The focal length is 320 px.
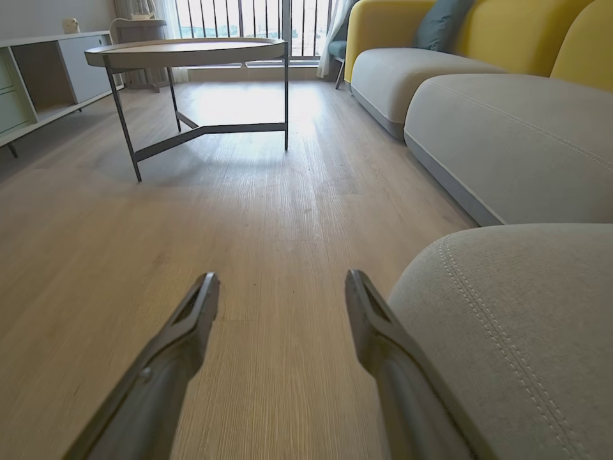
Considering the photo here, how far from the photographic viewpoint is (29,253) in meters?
0.82

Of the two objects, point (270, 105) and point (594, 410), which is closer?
point (594, 410)

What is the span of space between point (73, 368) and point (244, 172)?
898 mm

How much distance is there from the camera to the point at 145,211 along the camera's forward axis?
101.6cm

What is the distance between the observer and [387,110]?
5.041ft

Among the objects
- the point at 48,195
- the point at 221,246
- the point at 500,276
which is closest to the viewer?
the point at 500,276

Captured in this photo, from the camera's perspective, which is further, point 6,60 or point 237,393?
point 6,60

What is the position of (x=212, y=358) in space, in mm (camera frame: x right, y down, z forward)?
(-178, 244, 585)

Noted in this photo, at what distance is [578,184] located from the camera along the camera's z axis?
615 millimetres

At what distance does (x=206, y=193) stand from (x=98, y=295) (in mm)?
524

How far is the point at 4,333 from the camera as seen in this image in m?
0.60

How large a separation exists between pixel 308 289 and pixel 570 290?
0.53 meters

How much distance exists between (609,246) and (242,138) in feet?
4.99

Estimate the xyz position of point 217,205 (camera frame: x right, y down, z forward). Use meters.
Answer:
(-0.306, -0.085, 1.061)

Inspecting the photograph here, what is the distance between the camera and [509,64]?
148.9 centimetres

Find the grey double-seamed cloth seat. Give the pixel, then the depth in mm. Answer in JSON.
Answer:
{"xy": [541, 339], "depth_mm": 239}

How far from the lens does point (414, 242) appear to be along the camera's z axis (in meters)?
0.91

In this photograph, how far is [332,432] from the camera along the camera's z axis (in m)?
0.49
